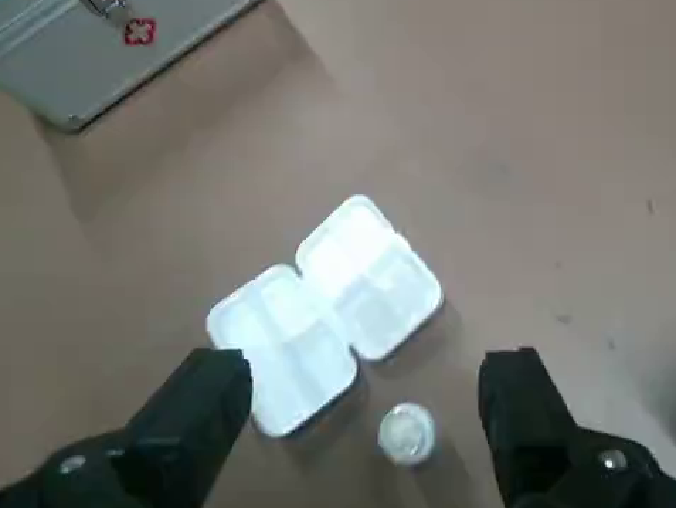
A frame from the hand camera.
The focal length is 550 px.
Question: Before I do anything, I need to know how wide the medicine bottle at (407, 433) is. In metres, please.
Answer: Looks like 0.034m.

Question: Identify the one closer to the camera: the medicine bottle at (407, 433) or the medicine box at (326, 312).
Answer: The medicine bottle.

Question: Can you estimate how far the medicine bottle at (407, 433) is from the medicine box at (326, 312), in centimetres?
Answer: Somewhere around 11.1cm.

